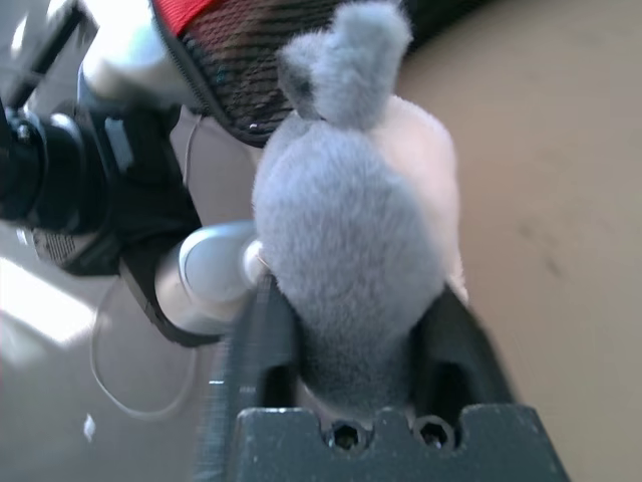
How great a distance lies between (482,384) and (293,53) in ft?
0.27

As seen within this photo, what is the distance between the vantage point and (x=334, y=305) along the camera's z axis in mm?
87

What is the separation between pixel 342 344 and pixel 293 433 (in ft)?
0.12

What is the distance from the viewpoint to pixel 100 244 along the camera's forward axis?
0.27 m

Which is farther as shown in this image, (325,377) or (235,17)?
(235,17)

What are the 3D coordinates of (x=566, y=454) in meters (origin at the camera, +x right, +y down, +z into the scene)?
(0.070, 0.059, 0.109)

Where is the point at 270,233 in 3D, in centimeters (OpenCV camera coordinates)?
(-1.1, -0.2, 9.3)

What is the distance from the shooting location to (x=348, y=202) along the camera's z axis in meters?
0.08

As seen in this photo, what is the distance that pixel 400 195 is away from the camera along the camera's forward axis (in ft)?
0.27

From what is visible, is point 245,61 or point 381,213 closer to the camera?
point 381,213

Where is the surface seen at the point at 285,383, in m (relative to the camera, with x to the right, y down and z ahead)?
(-0.006, 0.028, 0.077)

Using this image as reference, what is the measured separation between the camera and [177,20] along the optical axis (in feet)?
0.51

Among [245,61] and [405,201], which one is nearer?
[405,201]

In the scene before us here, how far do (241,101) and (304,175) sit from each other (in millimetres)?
78

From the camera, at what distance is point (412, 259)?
3.28 inches

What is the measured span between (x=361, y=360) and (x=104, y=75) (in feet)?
1.13

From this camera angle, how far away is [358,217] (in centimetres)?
8.2

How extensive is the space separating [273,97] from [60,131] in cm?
19.2

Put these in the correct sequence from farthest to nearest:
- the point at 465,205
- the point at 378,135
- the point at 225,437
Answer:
the point at 465,205, the point at 378,135, the point at 225,437

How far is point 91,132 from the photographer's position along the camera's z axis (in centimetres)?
28.3

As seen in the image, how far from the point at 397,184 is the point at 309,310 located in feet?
0.11

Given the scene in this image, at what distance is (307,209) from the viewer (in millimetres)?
85

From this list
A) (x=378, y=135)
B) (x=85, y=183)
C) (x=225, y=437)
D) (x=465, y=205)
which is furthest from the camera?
(x=85, y=183)
